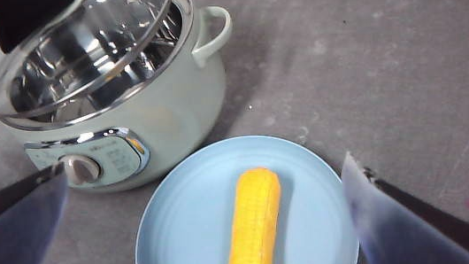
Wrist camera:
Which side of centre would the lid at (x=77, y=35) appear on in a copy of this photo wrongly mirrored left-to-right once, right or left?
right

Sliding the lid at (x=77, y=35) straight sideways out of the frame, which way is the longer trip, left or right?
right

